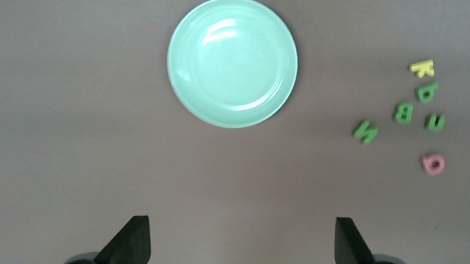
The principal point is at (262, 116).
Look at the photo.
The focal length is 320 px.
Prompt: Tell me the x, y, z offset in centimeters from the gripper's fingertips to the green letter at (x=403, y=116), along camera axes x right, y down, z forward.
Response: (24.1, -6.2, 35.1)

